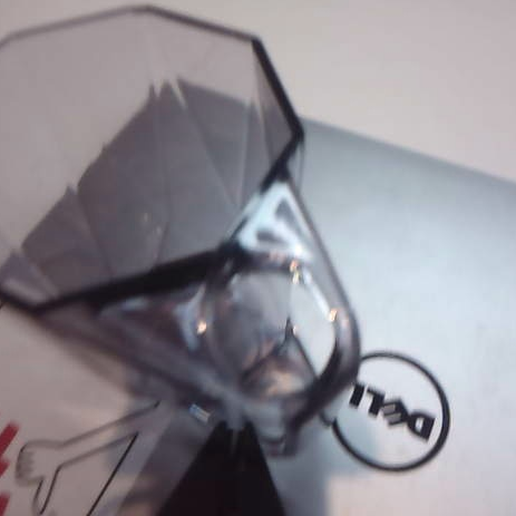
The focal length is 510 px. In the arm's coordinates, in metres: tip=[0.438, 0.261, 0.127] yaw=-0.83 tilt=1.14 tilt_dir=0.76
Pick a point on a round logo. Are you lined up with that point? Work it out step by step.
Round logo: at (392, 424)
Where the gripper would land if lowered straight down: (262, 502)
Offset right in the picture ~ 0.043 m
Offset up in the picture ~ 0.025 m
Picture right, in the arm's axes = (cos(yaw), sin(yaw)) = (cos(-0.83), sin(-0.83)) = (0.675, -0.738)
Picture up, in the arm's axes = (-sin(yaw), cos(yaw)) = (0.738, 0.675)
Move = offset right * picture right + offset up * picture up = 0.043 * (0.675, -0.738) + 0.025 * (0.738, 0.675) = (0.047, -0.015) m
Target = tip + move = (0.438, 0.261) + (0.047, -0.015) = (0.485, 0.246) m
Length of the move = sqrt(0.047**2 + (-0.015)**2) = 0.049 m
Lined up (within 0.02 m)? 0.049 >= 0.02, so no
